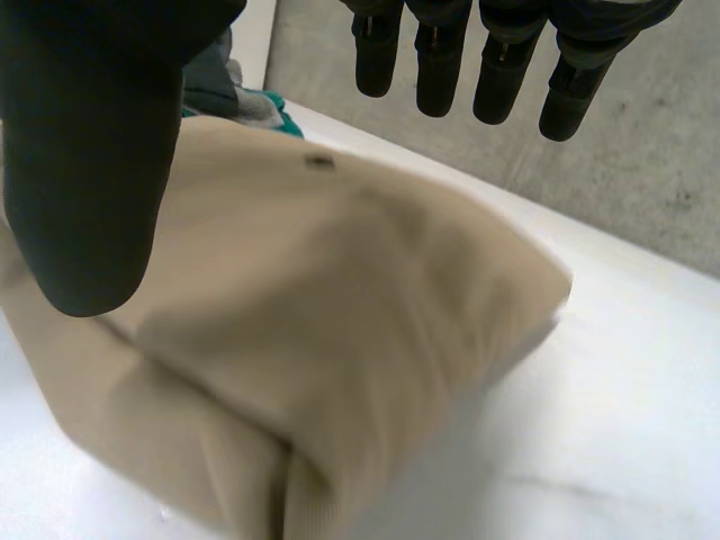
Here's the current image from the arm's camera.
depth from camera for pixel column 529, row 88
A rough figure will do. That's 58 cm.
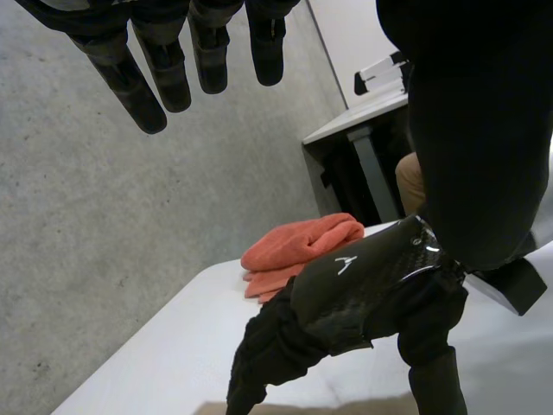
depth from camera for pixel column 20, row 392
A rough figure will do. That's 54 cm.
